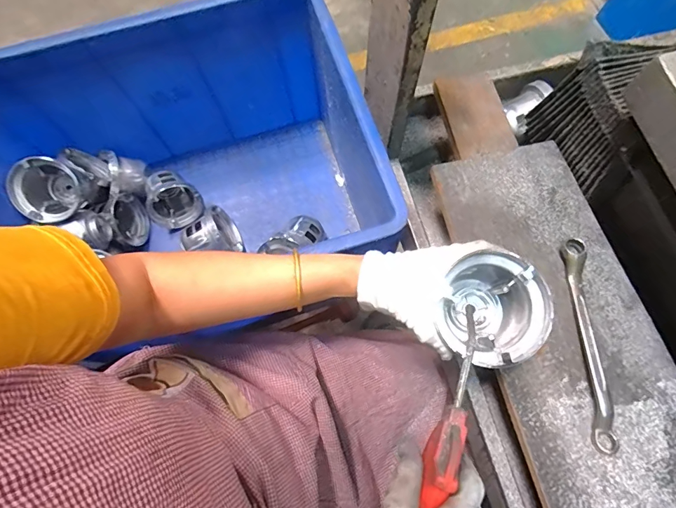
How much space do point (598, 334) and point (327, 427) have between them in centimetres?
31.8

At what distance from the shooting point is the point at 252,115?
75.9cm

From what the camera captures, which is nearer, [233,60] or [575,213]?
[575,213]

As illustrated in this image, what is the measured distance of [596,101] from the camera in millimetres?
409

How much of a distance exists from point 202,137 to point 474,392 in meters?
0.65

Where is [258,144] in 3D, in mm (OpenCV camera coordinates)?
(-159, -221, 803)

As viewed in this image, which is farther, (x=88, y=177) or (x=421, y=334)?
(x=88, y=177)

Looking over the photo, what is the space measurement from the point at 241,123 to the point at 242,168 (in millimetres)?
84

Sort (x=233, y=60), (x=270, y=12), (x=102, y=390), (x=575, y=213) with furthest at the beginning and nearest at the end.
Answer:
(x=233, y=60) > (x=270, y=12) > (x=575, y=213) > (x=102, y=390)

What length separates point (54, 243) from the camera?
266 mm

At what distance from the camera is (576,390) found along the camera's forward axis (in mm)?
389

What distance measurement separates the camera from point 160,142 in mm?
745

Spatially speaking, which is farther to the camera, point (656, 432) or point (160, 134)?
point (160, 134)

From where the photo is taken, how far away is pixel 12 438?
0.17 meters

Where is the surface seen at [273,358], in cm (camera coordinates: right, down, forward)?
(-7.8, 12.8, 47.7)

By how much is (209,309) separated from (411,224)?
28.3 centimetres

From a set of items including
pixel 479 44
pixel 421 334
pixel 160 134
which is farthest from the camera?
pixel 479 44

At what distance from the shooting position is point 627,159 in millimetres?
385

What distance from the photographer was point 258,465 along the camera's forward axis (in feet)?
1.13

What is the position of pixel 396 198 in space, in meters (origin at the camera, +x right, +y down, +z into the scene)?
(0.067, -0.062, 0.444)

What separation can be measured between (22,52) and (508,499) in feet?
2.60

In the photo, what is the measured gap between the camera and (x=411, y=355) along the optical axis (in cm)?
58.4

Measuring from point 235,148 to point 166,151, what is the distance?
0.13m
